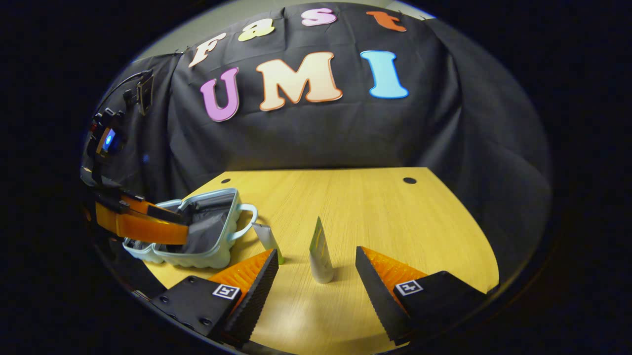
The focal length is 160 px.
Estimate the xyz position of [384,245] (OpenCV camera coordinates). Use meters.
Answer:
(0.149, 0.154, 0.297)

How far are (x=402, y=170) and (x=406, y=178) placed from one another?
8.0 centimetres

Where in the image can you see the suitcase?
(208,231)

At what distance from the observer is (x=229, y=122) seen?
682 mm

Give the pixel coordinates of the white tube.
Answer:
(319, 251)

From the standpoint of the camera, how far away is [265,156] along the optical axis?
75.1 cm

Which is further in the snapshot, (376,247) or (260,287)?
(376,247)

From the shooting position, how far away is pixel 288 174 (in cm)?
71.5

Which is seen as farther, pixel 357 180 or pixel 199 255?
pixel 357 180

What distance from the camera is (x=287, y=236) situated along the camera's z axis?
361mm

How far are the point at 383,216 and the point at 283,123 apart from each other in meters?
0.580

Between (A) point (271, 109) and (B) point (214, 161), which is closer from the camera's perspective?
(A) point (271, 109)

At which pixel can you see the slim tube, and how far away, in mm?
(266, 237), 239 mm

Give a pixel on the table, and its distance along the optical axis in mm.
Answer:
[370,207], 431 mm

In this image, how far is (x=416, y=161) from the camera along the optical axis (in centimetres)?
63.2

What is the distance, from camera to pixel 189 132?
74.3 centimetres

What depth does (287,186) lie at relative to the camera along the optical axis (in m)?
0.612

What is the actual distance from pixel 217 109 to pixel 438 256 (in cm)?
109.3

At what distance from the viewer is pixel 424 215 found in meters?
0.353

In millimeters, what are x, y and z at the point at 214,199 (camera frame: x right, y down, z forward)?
(-342, 64, 456)

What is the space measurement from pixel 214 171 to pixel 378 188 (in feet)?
3.093
